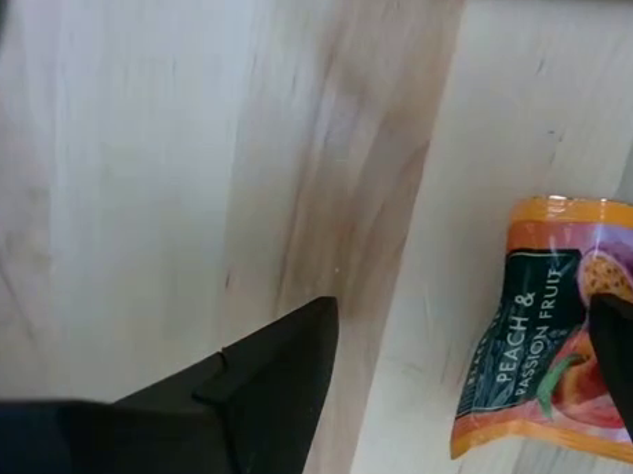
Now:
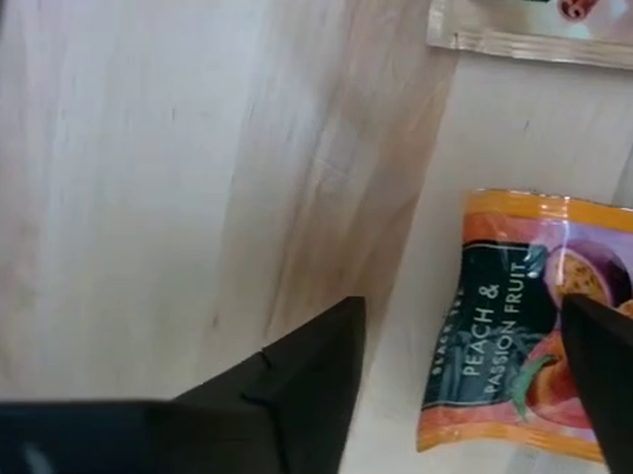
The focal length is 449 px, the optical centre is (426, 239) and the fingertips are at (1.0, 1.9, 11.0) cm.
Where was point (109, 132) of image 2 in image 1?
[109, 92]
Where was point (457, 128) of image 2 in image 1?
[467, 71]
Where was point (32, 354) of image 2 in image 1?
[52, 322]
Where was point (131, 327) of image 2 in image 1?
[145, 297]
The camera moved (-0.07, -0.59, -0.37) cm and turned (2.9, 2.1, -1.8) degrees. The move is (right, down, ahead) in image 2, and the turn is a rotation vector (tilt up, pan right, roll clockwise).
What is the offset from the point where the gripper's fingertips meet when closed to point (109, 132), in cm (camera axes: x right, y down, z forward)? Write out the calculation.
In image 1: (109, 92)
Lens distortion: small
Corrected for the turn = (109, 92) rotated by (-2.9, -2.1, 1.8) degrees = (94, 103)
Parallax in y = 103 - 132 = -29 px
Pixels from centre = 103 - 239 = -136 px
Depth = (focal length * move down - pixels from centre * move ahead) / parallax = (449 * (-0.59) - (-136) * (-0.37)) / (-29) = (-264.91 - 50.32) / (-29) = -315.23 / (-29) = 10.9 cm
Right of the camera = (x - centre x) * depth / focal length = (109 - 426) * 10.9 / 449 = -7.7 cm
Down from the camera = (y - centre y) * depth / focal length = (132 - 239) * 10.9 / 449 = -2.6 cm
From the fingertips = (right, down, depth) - fingertips = (-7.7, -2.6, 10.9) - (1.0, 1.9, 11.0) = (-8.7, -4.5, -0.1) cm
Would closing now pinch that exact spot? no
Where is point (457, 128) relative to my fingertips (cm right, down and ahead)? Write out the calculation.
In image 1: (467, 71)
Lens distortion: small
Corrected for the turn = (467, 71) rotated by (-2.9, -2.1, 1.8) degrees = (455, 98)
Parallax in y = 98 - 128 = -30 px
Pixels from centre = 98 - 239 = -141 px
Depth = (focal length * move down - pixels from centre * move ahead) / parallax = (449 * (-0.59) - (-141) * (-0.37)) / (-30) = (-264.91 - 52.17) / (-30) = -317.08 / (-30) = 10.6 cm
Right of the camera = (x - centre x) * depth / focal length = (457 - 426) * 10.6 / 449 = 0.7 cm
Down from the camera = (y - centre y) * depth / focal length = (128 - 239) * 10.6 / 449 = -2.6 cm
From the fingertips = (right, down, depth) - fingertips = (0.7, -2.6, 10.6) - (1.0, 1.9, 11.0) = (-0.3, -4.5, -0.4) cm
Would closing now pinch that exact spot? no
